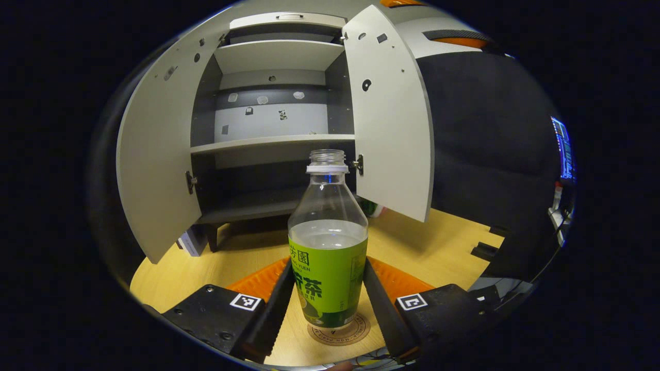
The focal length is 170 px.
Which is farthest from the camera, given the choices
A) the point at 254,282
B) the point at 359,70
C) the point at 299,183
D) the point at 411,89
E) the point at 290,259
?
the point at 299,183

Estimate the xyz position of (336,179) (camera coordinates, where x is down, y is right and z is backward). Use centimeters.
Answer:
(-0.7, 0.5, -11.6)

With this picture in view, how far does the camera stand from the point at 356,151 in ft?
1.515

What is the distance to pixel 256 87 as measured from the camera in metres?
0.525

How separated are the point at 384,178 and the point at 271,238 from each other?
39.6 cm

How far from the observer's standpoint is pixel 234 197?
0.541m

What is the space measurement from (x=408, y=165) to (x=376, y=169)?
10.6 cm

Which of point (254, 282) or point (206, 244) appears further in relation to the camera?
point (206, 244)

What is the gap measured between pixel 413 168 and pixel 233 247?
53.1 centimetres

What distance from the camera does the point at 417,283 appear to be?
0.085m

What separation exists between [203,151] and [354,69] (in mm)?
490

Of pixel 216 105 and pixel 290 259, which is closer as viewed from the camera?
pixel 290 259

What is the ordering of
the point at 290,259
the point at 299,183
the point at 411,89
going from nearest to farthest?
1. the point at 290,259
2. the point at 411,89
3. the point at 299,183

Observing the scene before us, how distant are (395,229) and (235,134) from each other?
2.333 feet

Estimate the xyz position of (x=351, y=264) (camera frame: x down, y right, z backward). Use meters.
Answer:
(0.060, 0.016, -0.104)

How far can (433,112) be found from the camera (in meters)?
0.769

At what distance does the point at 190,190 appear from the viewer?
0.283 metres

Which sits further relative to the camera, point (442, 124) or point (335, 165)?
point (442, 124)

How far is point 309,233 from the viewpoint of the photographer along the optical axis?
0.104 m

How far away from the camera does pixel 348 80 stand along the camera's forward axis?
0.434 metres

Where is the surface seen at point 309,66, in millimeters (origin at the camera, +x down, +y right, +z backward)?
(-637, -87, -551)

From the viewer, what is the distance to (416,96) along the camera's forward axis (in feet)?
0.729

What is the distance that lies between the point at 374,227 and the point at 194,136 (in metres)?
0.639
